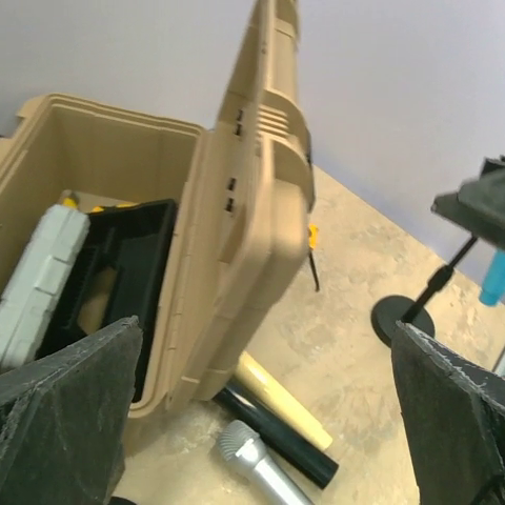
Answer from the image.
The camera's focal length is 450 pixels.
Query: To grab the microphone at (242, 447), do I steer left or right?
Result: Hmm, left.
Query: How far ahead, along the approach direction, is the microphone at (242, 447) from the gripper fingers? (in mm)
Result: 97 mm along the approach axis.
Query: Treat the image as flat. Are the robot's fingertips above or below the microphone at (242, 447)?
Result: In the image, the robot's fingertips are above the microphone at (242, 447).
